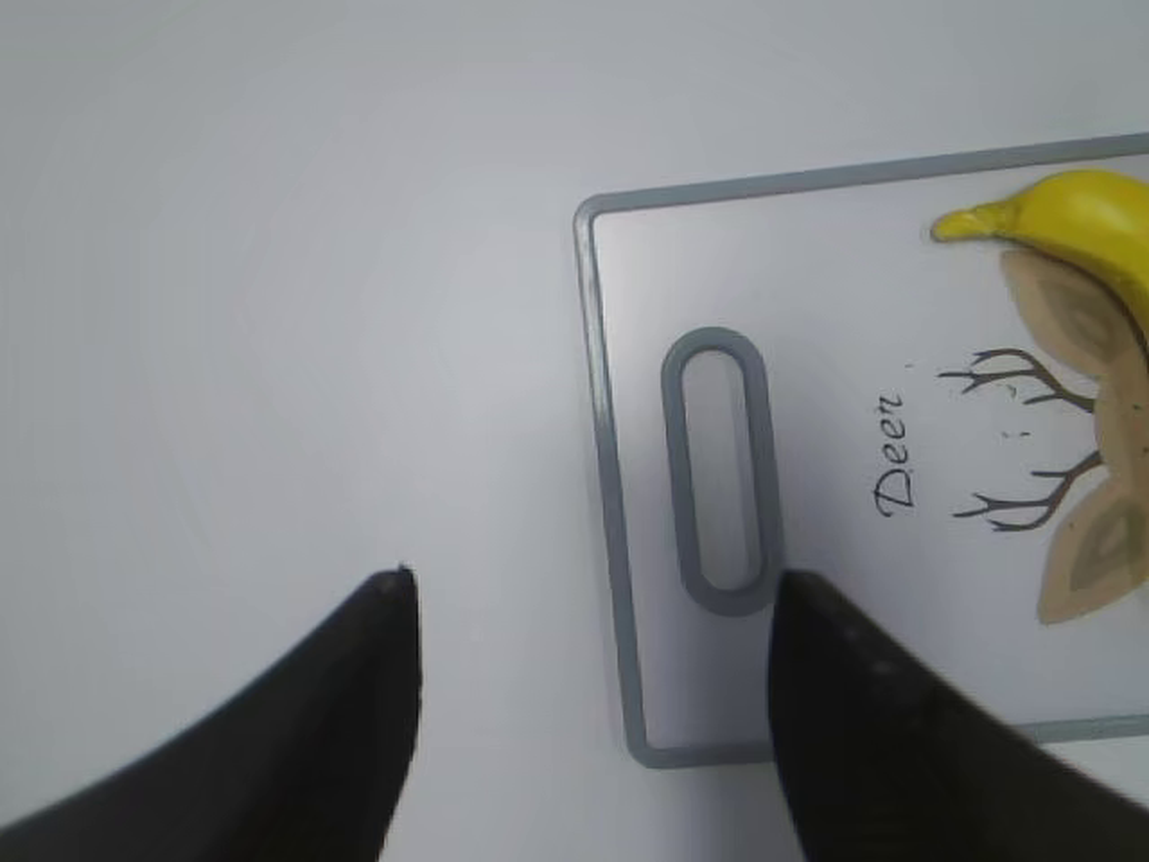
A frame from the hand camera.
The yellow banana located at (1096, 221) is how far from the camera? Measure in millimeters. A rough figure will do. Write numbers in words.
three hundred five millimetres

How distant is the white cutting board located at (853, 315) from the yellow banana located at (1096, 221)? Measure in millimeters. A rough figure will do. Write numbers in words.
eighty-five millimetres

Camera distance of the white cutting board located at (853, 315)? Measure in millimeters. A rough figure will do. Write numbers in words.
three hundred thirty-nine millimetres

